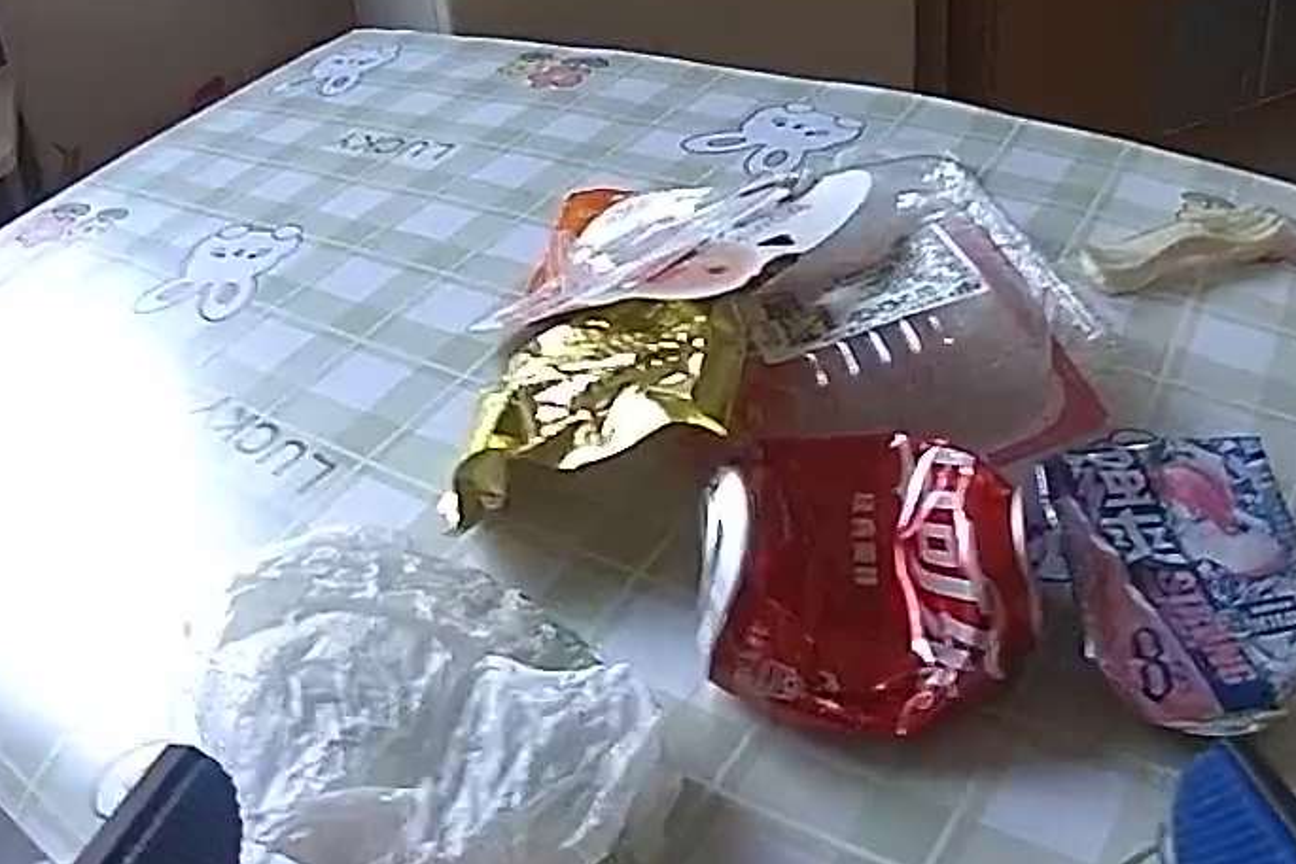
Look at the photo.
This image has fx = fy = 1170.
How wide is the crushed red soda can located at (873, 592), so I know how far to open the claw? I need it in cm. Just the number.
9.2
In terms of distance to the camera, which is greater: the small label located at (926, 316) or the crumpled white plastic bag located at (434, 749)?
small label
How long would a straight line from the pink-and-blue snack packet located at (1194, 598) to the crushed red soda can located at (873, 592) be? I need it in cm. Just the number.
10.1
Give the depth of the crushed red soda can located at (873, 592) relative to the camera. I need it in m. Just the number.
0.345
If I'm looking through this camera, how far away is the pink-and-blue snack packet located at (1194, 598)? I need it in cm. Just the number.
33.5
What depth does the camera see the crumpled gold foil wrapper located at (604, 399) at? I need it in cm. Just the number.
37.3
